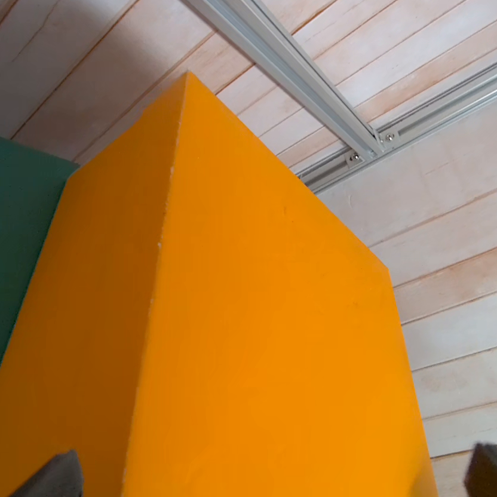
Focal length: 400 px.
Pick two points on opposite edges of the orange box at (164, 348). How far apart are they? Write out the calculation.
Physical span ≈ 28.1 cm
Endpoints: (24, 299), (425, 441)
Span in the image = √((425 - 24)² + (441 - 299)²) = 425 px
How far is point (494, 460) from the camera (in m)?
0.086
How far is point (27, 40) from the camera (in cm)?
31.7
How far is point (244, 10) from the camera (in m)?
0.309
